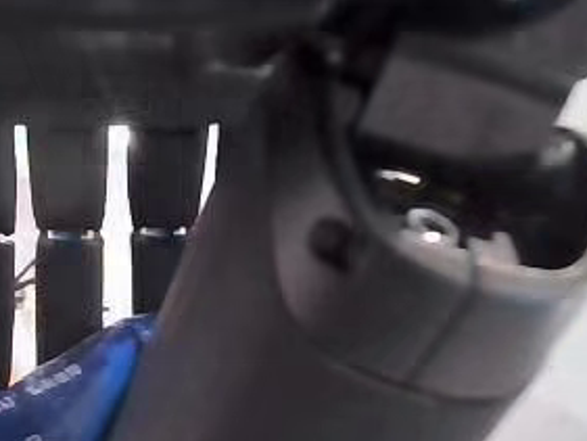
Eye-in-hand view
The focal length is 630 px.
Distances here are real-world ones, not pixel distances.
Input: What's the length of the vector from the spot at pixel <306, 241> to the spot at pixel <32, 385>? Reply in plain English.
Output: I get 2.4 in.
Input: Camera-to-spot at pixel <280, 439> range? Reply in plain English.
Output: About 2.5 in.
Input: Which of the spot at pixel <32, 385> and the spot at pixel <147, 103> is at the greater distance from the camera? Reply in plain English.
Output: Farther: the spot at pixel <32, 385>
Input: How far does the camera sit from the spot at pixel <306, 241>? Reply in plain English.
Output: Maybe 2.2 in.
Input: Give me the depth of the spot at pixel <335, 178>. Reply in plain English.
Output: Roughly 2.2 in from the viewpoint.
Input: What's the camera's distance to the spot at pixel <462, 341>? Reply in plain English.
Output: Around 2.3 in.
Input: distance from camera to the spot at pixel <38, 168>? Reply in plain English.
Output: 5.2 in from the camera.
